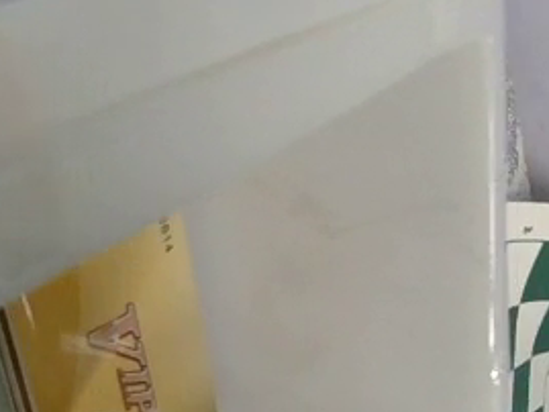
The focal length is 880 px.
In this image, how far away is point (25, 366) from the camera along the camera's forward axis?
15.5cm

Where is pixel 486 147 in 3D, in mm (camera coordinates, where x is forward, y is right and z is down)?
(161, 38, -10)

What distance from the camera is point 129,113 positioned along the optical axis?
0.286ft

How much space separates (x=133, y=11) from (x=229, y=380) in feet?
0.426

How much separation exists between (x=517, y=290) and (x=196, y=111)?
0.413 metres

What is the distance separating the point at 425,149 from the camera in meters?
0.164

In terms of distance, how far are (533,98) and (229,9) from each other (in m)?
0.391

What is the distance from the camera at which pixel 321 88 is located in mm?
113

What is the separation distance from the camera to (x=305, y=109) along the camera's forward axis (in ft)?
0.360

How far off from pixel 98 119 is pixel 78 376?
0.091m

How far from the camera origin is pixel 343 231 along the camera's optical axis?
0.178 meters

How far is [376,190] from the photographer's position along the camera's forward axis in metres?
0.172

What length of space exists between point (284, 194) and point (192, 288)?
2.9cm

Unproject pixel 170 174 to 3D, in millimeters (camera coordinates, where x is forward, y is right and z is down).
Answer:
(91, -11, -3)

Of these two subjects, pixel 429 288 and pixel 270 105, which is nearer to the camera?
pixel 270 105

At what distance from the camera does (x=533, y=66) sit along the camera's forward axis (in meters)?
0.452

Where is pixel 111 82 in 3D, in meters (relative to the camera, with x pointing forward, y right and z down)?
(0.085, -0.016, -0.012)

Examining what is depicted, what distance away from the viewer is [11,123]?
76 millimetres

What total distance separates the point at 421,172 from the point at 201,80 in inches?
3.14
